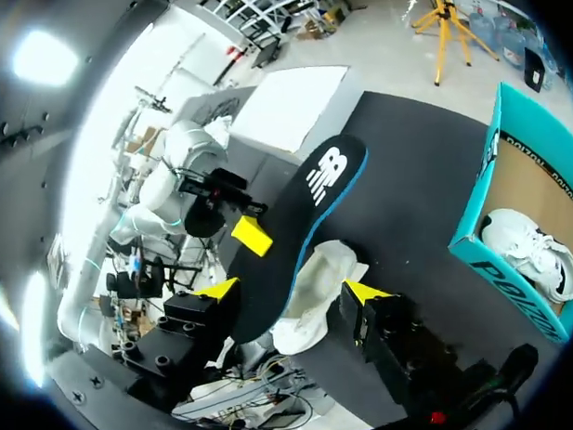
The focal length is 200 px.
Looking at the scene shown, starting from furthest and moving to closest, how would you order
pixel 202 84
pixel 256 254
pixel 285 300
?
pixel 202 84 → pixel 256 254 → pixel 285 300

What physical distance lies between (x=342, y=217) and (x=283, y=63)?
300.0 centimetres

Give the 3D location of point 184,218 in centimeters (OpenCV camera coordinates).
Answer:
(-14.0, 0.5, 24.5)

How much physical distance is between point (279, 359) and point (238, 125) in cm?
129.6

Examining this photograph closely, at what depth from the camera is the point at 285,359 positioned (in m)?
0.991

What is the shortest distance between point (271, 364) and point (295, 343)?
0.929 metres

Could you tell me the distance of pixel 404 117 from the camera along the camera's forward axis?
1.186 ft

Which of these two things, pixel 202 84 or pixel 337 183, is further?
pixel 202 84

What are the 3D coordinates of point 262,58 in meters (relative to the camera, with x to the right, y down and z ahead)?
(-0.435, -2.663, 2.546)

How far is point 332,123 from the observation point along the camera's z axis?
430mm

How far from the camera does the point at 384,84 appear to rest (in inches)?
48.97

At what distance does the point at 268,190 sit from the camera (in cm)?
57.9

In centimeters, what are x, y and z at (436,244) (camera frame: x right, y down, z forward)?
(27.3, 5.6, 27.8)

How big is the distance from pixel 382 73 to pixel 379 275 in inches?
70.81

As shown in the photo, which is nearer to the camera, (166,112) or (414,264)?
(414,264)

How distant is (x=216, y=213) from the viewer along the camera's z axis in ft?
0.860

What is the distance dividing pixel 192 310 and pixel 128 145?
4.270 m

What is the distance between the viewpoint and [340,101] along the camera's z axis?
0.412 meters

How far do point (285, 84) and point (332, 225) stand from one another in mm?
445

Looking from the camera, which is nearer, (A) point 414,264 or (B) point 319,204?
(B) point 319,204

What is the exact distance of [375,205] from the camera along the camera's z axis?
37.4cm

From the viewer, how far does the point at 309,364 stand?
0.362 m

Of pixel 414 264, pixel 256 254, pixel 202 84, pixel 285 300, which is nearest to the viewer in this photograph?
pixel 285 300
